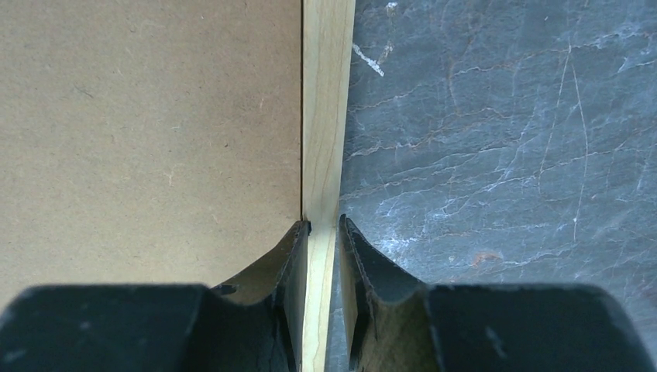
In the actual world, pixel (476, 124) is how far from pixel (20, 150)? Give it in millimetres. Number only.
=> 180
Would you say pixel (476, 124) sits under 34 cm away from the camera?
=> yes
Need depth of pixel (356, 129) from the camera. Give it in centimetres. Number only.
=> 14.1
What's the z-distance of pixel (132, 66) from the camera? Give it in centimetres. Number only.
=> 10.9
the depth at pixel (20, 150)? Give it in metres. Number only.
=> 0.121
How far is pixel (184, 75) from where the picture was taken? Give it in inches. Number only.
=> 4.4
